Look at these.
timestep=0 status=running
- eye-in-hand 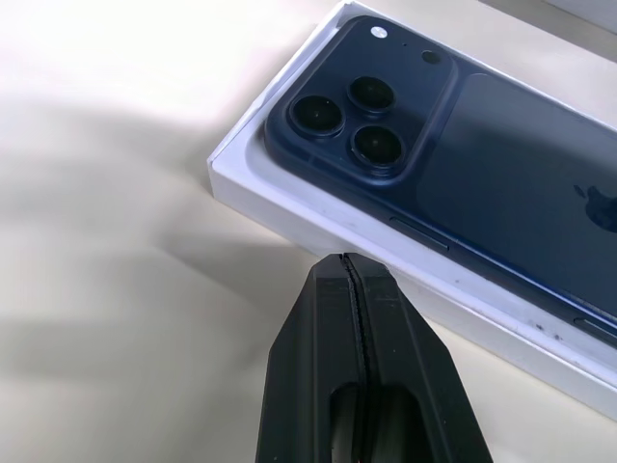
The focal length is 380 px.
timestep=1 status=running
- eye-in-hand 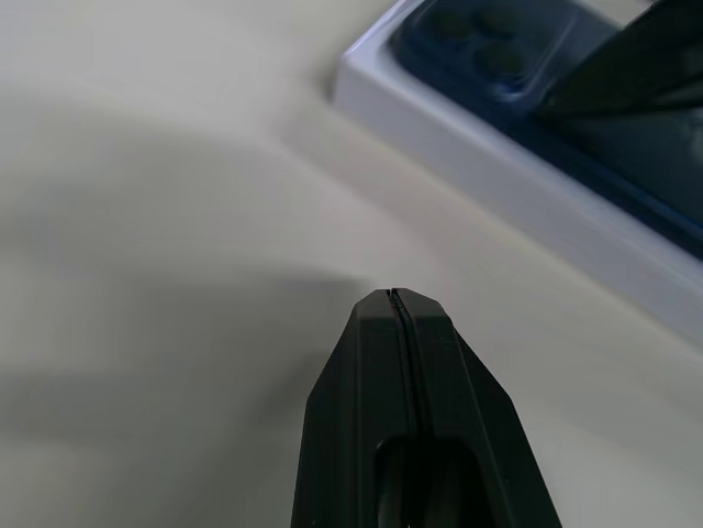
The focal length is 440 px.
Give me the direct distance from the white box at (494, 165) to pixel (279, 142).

Around 5.9 cm

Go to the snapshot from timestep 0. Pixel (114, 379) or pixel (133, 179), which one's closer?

Pixel (114, 379)

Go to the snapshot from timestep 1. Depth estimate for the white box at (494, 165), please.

Around 11.8 cm

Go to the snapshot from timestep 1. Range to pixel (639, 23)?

Around 10.4 cm

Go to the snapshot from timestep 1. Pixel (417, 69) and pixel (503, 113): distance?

Around 2.6 cm

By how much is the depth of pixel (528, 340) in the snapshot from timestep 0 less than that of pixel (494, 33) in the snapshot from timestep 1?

2.7 cm

